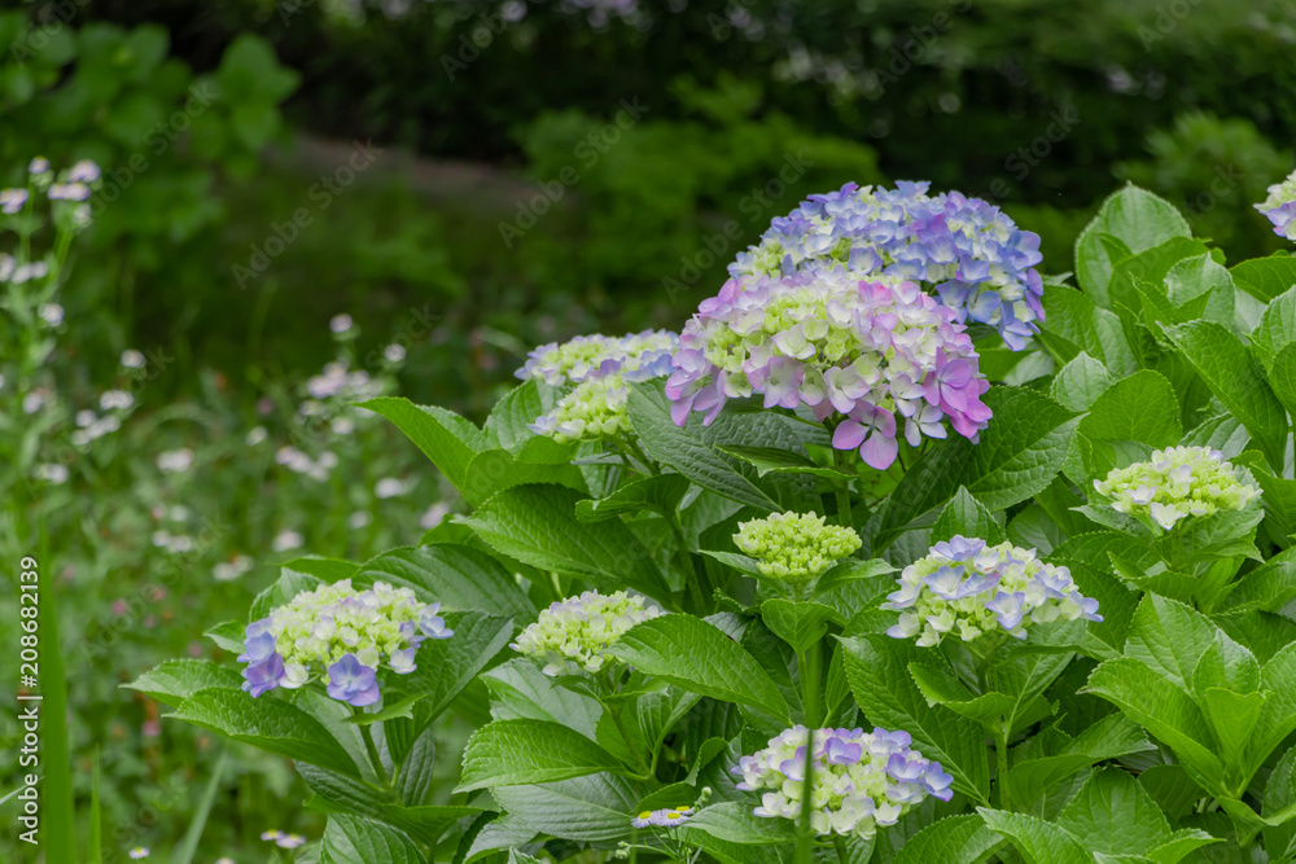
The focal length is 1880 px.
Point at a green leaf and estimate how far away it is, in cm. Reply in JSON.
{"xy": [567, 539], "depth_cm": 94.0}
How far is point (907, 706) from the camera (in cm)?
82.2
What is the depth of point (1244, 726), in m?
0.77
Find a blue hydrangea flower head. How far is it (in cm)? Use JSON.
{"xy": [914, 249], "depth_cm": 93.3}
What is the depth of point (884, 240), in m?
0.93
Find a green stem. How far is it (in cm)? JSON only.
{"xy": [1002, 763], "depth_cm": 81.5}
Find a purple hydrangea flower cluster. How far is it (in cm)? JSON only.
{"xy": [835, 358], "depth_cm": 82.7}
